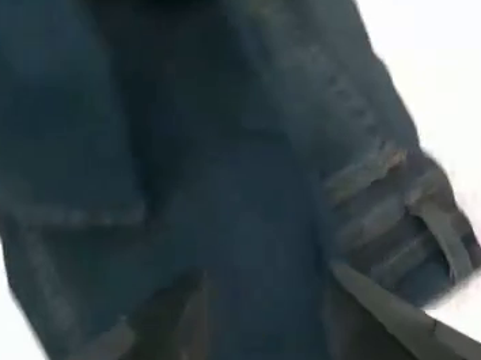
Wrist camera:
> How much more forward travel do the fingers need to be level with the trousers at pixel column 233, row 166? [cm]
16.6 cm
